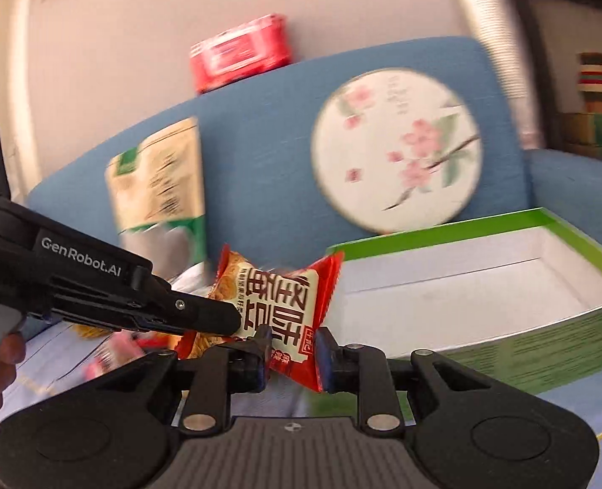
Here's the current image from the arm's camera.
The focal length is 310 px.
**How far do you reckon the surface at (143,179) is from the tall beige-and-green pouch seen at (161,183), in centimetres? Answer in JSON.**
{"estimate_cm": 4.0}

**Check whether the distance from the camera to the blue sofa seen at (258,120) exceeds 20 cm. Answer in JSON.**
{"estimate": true}

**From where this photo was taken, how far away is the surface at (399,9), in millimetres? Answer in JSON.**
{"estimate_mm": 387}

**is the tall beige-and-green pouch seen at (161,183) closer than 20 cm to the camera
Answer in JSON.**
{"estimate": false}

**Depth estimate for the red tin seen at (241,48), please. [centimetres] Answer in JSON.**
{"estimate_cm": 41.8}

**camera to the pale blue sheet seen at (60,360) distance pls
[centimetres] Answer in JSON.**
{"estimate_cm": 34.9}

